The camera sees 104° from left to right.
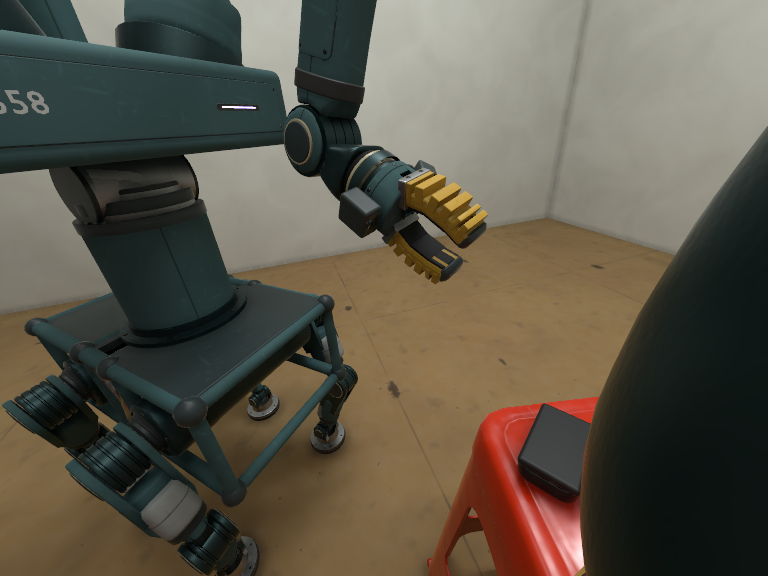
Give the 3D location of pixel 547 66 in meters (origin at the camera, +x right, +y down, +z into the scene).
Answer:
(1.100, -1.491, 2.019)

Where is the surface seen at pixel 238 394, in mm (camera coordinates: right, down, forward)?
(-243, 178, 502)

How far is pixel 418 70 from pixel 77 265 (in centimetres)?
226.4

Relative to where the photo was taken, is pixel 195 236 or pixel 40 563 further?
pixel 40 563

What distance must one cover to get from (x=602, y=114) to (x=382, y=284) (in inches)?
72.91

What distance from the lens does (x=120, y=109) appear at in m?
0.296

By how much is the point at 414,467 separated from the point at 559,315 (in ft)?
3.060

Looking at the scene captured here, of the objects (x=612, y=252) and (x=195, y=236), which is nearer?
(x=195, y=236)

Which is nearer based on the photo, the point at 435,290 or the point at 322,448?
the point at 322,448

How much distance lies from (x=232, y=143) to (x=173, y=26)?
15.3 centimetres

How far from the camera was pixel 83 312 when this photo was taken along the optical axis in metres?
0.585

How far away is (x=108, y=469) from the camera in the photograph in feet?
1.210

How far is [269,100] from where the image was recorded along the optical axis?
444 mm

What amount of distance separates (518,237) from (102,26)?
2.523m

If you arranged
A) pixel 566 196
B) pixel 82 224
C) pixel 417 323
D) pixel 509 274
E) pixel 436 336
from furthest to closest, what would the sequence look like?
pixel 566 196
pixel 509 274
pixel 417 323
pixel 436 336
pixel 82 224

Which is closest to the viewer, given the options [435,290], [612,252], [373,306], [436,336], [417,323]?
[436,336]

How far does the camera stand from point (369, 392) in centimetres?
99.4

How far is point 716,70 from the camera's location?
143.6 cm

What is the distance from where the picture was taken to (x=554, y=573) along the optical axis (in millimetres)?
228

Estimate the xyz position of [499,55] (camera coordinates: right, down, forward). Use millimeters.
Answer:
(730, -1470, 1897)

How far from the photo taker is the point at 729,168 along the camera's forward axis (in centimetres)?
146.2

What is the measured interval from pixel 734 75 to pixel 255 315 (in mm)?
2279

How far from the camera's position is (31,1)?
1.088 ft
